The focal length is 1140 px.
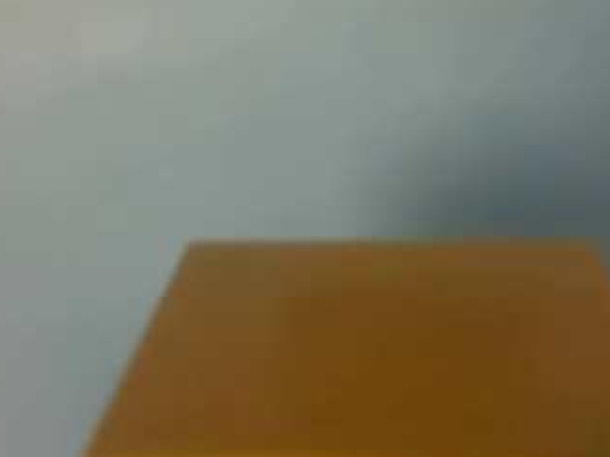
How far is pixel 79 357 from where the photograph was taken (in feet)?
0.667

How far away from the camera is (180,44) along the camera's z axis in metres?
0.190

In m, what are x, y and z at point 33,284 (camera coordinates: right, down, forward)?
(-0.047, 0.010, 0.200)

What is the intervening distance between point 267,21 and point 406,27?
0.023 meters

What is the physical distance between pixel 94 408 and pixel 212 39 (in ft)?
0.226

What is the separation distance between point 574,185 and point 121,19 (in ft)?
0.267

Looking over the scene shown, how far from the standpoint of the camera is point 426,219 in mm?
198

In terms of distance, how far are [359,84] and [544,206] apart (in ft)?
0.127

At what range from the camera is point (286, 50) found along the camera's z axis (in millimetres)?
190

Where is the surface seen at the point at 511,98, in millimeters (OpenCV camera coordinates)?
(35, -22, 193)

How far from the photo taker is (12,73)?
191 mm

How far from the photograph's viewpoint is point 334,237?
0.199 m

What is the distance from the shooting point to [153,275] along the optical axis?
20.0 centimetres

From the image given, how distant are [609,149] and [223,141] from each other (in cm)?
6.6

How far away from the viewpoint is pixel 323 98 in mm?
192

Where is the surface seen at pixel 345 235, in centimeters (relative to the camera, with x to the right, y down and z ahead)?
(0.7, 0.1, 19.9)

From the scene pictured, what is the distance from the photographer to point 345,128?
19.4 cm

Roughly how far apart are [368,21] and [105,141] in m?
0.048
